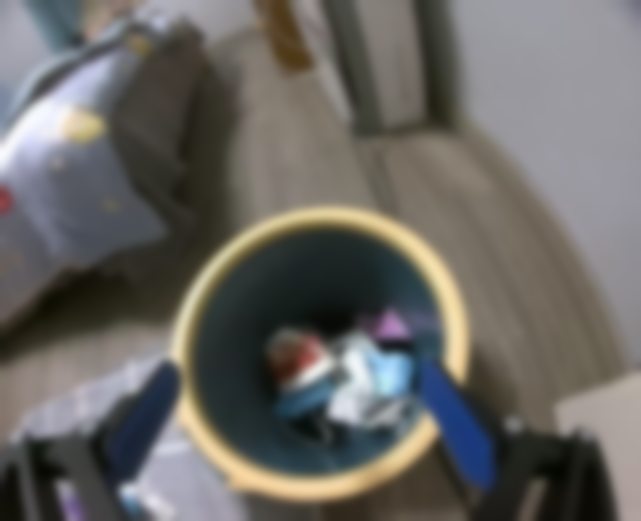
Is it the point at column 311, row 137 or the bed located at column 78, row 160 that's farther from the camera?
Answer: point at column 311, row 137
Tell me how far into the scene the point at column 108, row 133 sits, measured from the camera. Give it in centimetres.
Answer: 37.1
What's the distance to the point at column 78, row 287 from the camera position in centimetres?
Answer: 78.0
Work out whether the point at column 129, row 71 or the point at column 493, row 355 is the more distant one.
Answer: point at column 129, row 71
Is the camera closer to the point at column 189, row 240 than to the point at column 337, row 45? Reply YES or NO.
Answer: NO.
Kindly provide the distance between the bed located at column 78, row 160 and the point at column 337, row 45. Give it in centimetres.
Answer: 57.8
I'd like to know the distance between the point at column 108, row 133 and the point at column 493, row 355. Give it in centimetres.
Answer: 73.2
